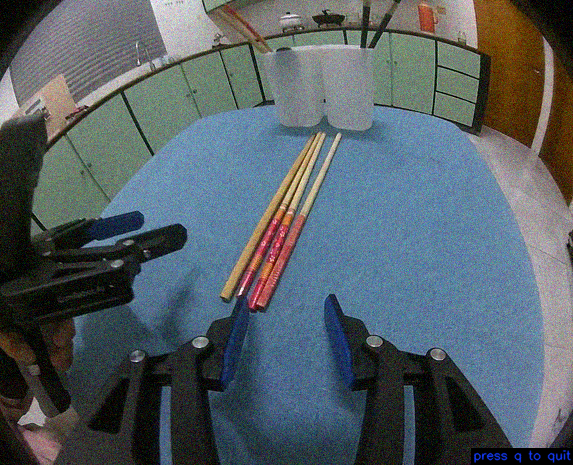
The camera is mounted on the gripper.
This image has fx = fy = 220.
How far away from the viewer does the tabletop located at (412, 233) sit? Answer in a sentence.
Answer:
The distance from the camera to the tabletop located at (412, 233) comes out to 6 inches.
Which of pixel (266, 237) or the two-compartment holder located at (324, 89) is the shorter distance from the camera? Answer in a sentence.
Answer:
Of pixel (266, 237) and the two-compartment holder located at (324, 89), the lower depth value goes to pixel (266, 237).
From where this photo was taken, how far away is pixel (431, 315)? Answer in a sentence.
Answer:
The camera is separated from pixel (431, 315) by 4 inches.
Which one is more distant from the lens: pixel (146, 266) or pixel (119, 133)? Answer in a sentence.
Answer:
From the camera's viewpoint, the farther of pixel (146, 266) and pixel (119, 133) is pixel (119, 133).
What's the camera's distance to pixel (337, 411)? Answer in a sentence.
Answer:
As far as I can tell, pixel (337, 411) is 4 inches from the camera.
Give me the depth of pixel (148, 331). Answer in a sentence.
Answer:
The camera is separated from pixel (148, 331) by 5 inches.
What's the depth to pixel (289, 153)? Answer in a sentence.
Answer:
The range from the camera to pixel (289, 153) is 10 inches.
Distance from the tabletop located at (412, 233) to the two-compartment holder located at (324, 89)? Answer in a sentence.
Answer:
As the crow flies, the two-compartment holder located at (324, 89) to the tabletop located at (412, 233) is 9 inches.
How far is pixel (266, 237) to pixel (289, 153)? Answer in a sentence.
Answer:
The estimated distance from pixel (289, 153) to pixel (266, 237) is 5 inches.
